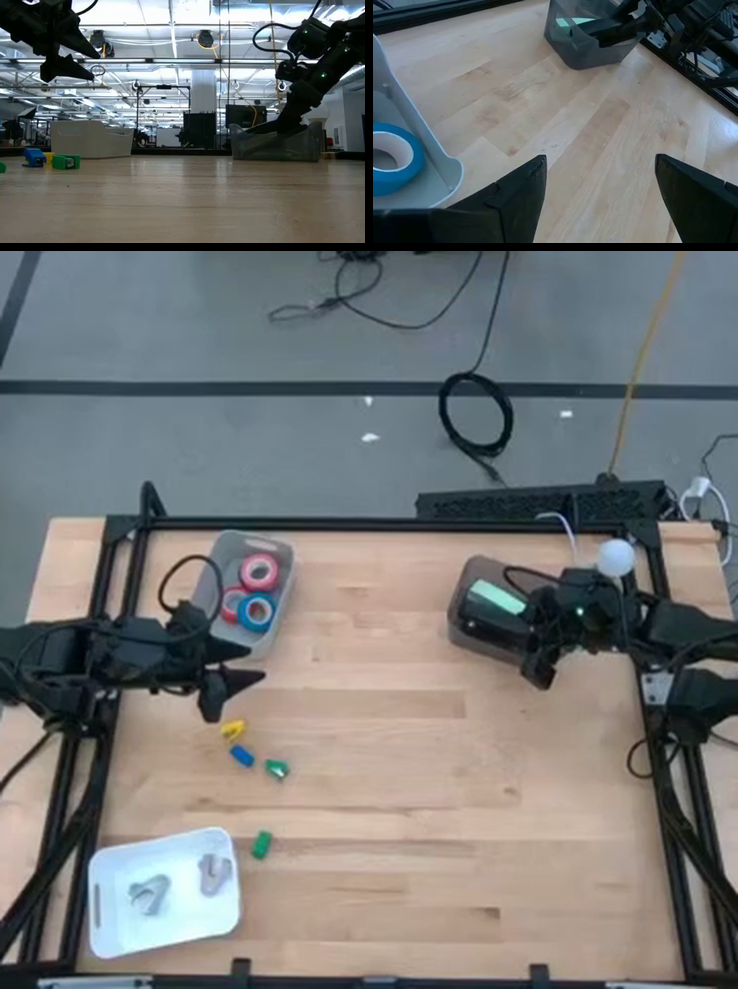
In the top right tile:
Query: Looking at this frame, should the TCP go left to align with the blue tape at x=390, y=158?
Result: Yes.
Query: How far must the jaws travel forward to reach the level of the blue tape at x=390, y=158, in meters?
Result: Close to 0.094 m.
